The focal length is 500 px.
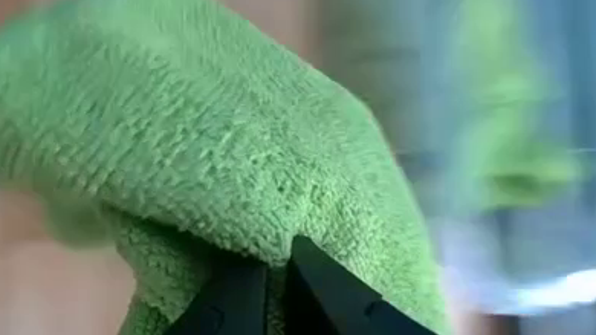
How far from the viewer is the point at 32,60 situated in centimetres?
10.0

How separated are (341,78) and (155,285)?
0.797 feet

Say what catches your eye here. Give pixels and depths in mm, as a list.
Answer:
- green towel [233, 242]: 95 mm

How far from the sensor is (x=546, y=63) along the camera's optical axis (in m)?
0.38

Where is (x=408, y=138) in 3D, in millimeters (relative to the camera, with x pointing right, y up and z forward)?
(56, 15, 264)

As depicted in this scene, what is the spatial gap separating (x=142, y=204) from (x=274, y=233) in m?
0.03

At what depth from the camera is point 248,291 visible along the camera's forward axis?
77 mm

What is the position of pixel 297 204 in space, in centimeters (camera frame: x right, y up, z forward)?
(0.0, -0.8, 10.8)

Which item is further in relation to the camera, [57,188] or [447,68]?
[447,68]

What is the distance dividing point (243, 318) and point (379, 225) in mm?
69

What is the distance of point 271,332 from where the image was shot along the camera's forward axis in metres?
0.09

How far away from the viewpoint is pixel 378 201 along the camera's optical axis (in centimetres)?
13.4

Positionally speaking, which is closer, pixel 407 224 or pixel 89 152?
pixel 89 152

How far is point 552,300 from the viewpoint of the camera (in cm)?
22.8

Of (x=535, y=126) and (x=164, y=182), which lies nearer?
(x=164, y=182)

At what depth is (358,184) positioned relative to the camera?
0.13 m

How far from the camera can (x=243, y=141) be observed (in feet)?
0.35

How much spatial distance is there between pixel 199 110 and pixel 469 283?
0.15m
